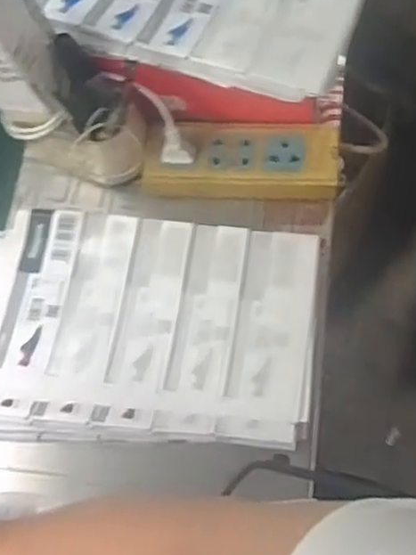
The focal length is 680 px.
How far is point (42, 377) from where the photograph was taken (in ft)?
1.699

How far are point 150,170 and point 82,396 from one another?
0.174 meters

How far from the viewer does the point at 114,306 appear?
52.9 centimetres

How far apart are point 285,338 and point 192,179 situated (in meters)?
0.143

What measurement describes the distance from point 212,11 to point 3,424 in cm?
33.1

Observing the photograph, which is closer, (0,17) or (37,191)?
(0,17)

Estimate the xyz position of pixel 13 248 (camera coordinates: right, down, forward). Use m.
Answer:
(-0.149, -0.025, 0.551)

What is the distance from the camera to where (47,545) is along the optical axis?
1.427ft

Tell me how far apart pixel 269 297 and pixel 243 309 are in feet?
0.069

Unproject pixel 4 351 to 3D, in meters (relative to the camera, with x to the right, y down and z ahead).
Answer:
(-0.146, 0.051, 0.527)

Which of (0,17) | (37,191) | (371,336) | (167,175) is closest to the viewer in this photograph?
(0,17)

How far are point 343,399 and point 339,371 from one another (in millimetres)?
48

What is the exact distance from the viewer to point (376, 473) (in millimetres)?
1182

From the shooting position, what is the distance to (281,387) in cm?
49.2

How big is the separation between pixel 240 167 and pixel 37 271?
17.4 centimetres

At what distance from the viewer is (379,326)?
1240 mm

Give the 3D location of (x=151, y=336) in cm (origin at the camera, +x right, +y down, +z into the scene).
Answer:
(-4.0, 4.2, 51.9)

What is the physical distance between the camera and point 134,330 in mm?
523

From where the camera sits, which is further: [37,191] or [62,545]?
[37,191]

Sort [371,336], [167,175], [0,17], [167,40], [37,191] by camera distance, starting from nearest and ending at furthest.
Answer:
[0,17] → [167,40] → [167,175] → [37,191] → [371,336]

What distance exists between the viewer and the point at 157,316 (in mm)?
523

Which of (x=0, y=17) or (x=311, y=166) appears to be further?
(x=311, y=166)

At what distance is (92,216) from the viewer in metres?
0.544
